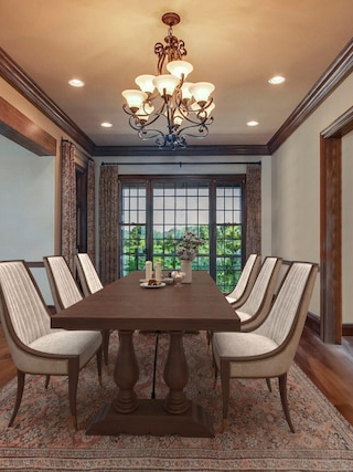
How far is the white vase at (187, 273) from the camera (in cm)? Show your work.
Opposite edges: (186, 259), (186, 283)
Real size ≈ 21.6 cm
Size in pixels = 283 - 259 = 24 px
Focal length ≈ 360 px
Depth = focal length · real size / size in pixels = 360 · 21.6 / 24 = 324.0 cm
